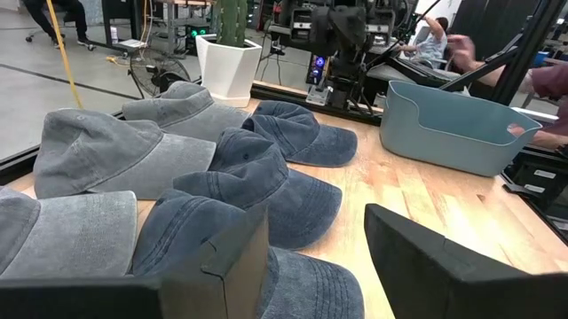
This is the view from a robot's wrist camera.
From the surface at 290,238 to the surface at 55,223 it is 21.6cm.
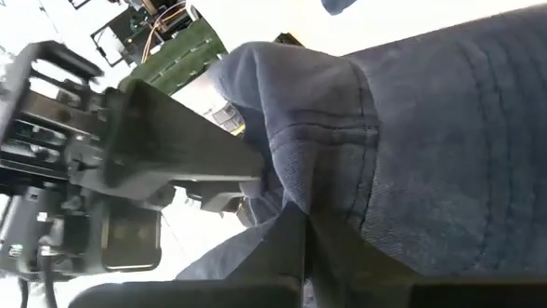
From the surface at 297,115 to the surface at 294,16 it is 46.2cm.
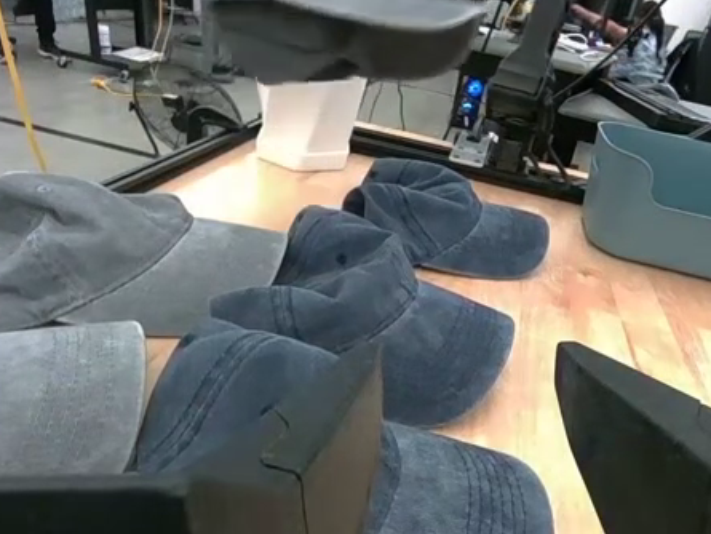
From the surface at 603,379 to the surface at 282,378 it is 19.7cm.
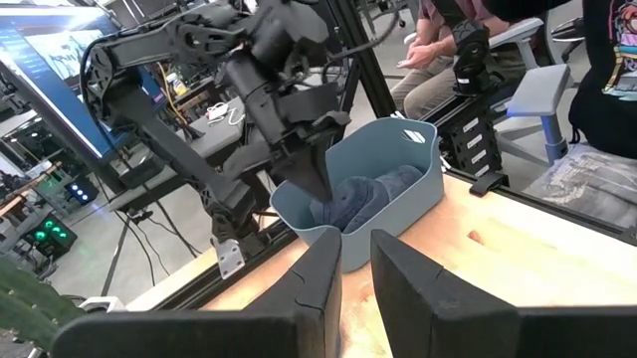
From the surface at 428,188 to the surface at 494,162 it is 40.9cm.
